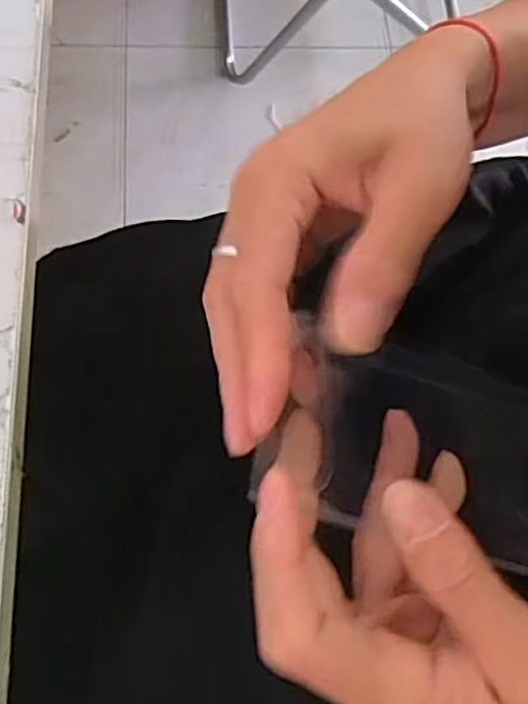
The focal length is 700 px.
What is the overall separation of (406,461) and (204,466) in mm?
200

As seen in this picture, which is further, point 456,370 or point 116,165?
point 116,165

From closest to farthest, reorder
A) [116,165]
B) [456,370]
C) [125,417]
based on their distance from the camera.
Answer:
[456,370], [125,417], [116,165]

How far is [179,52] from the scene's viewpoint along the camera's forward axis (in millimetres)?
1152

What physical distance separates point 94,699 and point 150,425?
6.23 inches

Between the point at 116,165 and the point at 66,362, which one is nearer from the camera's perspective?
the point at 66,362

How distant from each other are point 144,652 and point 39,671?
0.06 m

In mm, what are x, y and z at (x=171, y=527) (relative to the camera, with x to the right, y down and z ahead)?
(-59, 105, 449)

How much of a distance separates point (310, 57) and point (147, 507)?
0.96 m

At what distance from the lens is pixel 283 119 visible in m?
1.14

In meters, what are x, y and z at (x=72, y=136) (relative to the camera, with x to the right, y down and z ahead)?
(-0.311, -0.352, 1.071)

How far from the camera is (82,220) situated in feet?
3.42

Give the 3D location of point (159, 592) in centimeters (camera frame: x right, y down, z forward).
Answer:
(-6.6, 14.3, 44.9)

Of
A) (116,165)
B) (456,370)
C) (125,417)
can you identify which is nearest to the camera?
(456,370)

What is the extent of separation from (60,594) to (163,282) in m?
0.21

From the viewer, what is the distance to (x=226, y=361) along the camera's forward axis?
227 millimetres

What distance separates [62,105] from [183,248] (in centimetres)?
68.1

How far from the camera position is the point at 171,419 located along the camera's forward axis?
44.4 centimetres

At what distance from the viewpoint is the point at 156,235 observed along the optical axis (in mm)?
543

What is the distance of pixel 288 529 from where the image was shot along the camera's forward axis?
0.21 m

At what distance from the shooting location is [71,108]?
1069 millimetres

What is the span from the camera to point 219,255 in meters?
0.23
